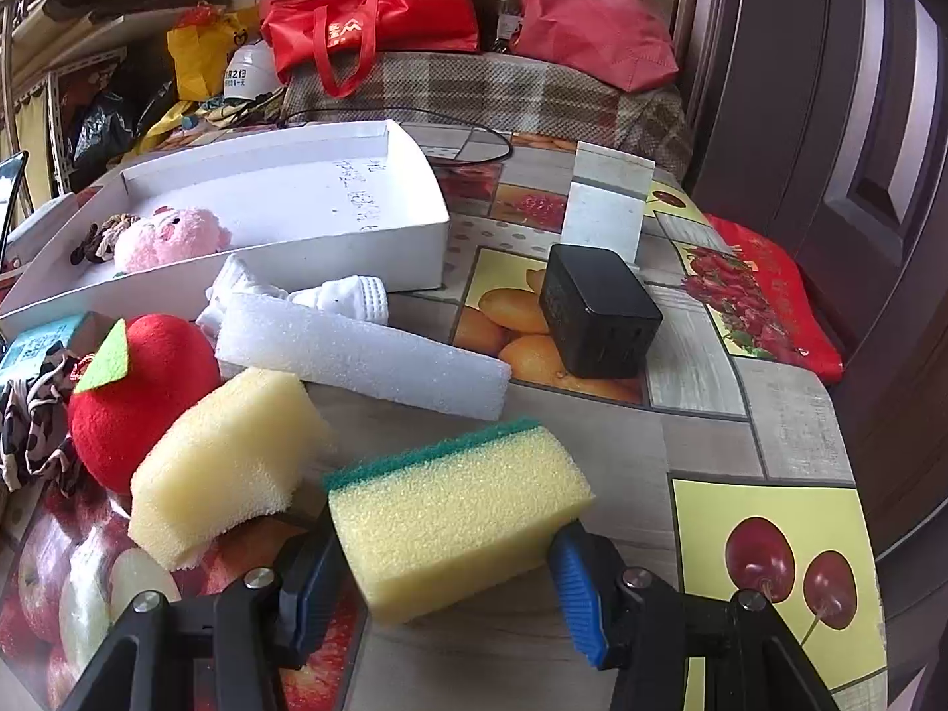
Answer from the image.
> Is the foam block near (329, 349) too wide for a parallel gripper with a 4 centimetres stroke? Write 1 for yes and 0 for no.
0
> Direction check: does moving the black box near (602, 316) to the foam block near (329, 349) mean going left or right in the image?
Left
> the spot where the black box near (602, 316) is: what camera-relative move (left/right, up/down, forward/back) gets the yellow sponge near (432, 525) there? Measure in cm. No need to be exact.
Right 7 centimetres, up 6 centimetres, forward 8 centimetres
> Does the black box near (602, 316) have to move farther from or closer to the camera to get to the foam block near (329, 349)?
Closer
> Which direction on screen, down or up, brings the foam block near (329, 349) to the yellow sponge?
Down
